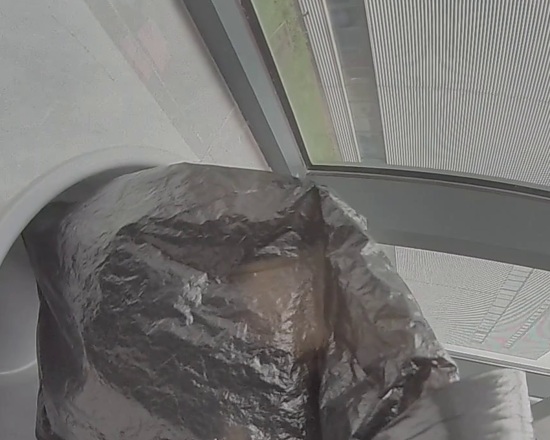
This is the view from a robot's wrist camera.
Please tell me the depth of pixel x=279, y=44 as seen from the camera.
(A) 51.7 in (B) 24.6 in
B
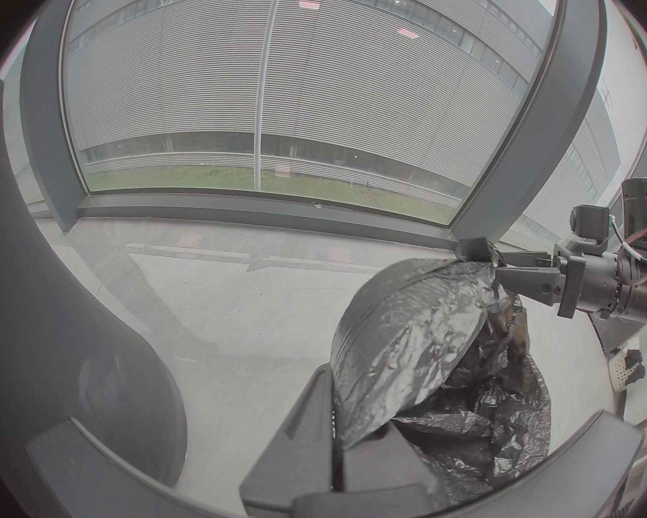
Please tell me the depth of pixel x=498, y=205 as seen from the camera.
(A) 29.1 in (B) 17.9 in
B
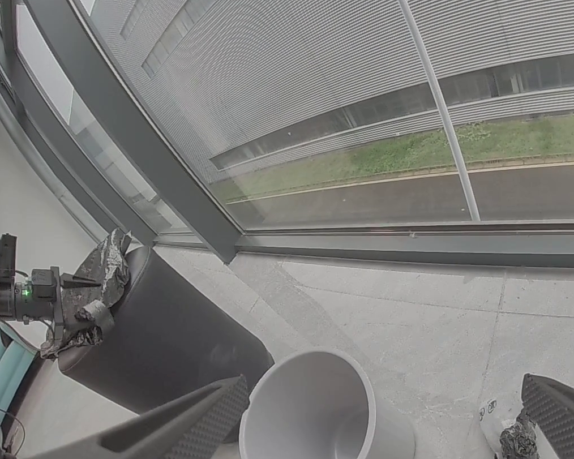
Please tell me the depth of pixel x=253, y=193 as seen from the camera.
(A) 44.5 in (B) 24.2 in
A
